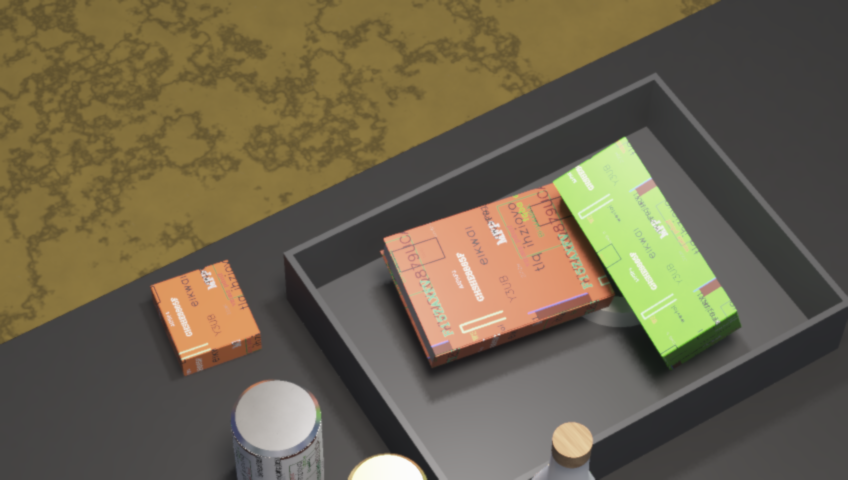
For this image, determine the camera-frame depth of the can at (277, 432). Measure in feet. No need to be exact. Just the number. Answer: 6
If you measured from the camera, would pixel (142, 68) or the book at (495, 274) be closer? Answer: book at (495, 274)
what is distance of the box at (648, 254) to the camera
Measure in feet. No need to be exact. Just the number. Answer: 6
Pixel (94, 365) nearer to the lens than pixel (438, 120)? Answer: yes
